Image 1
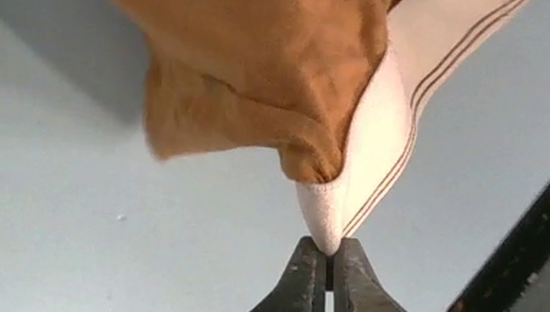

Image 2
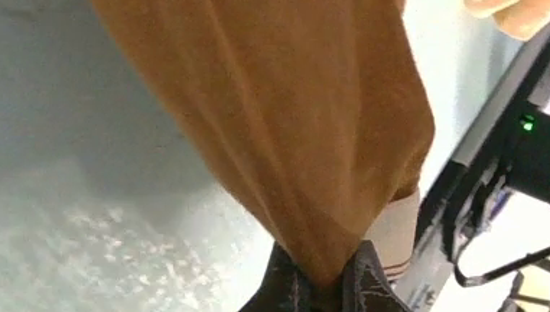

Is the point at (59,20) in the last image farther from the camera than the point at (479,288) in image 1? No
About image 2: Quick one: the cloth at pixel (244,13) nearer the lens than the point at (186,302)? Yes
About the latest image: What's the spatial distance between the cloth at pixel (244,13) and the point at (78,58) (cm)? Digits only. 4
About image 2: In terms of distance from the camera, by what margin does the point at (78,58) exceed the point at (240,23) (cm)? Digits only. 2
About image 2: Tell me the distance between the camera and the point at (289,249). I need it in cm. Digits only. 11
